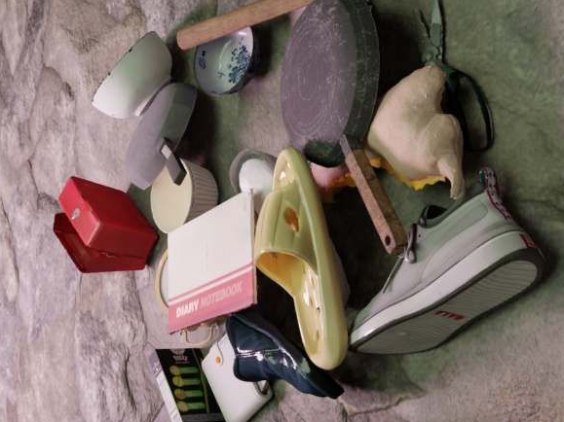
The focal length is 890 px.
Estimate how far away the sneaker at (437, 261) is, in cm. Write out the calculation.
Opposite edges: (350, 347), (529, 235)
Real span across the line of sight ≈ 22.4 cm
Span in pixels = √((529 − 350)² + (347 − 235)²) = 211 px
Distance from the camera = focal length × real span / span in pixels = 890 × 22.4 / 211 = 94.5 cm
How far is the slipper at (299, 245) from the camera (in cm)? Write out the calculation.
Opposite edges: (277, 158), (340, 365)
Real span across the line of sight ≈ 24.8 cm
Span in pixels = √((340 − 277)² + (365 − 158)²) = 216 px
Distance from the camera = focal length × real span / span in pixels = 890 × 24.8 / 216 = 102.2 cm
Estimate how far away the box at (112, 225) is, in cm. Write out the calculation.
Opposite edges: (54, 232), (157, 233)
Real span across the line of sight ≈ 17.3 cm
Span in pixels = √((157 − 54)² + (233 − 232)²) = 103 px
Distance from the camera = focal length × real span / span in pixels = 890 × 17.3 / 103 = 149.5 cm
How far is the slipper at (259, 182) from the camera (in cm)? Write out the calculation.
Opposite edges: (230, 166), (349, 287)
Real span across the line of sight ≈ 21.5 cm
Span in pixels = √((349 − 230)² + (287 − 166)²) = 170 px
Distance from the camera = focal length × real span / span in pixels = 890 × 21.5 / 170 = 112.6 cm
